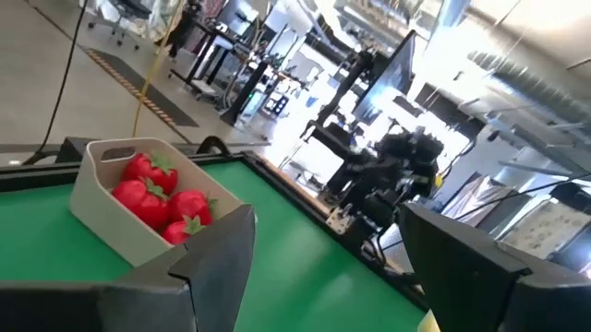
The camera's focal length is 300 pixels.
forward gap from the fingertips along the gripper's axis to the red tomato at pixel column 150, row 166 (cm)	27.0
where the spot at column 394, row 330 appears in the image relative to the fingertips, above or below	below
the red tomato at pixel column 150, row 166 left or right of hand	left
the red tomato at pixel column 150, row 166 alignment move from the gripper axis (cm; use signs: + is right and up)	(-20.3, -7.4)
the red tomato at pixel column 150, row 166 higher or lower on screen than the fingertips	higher
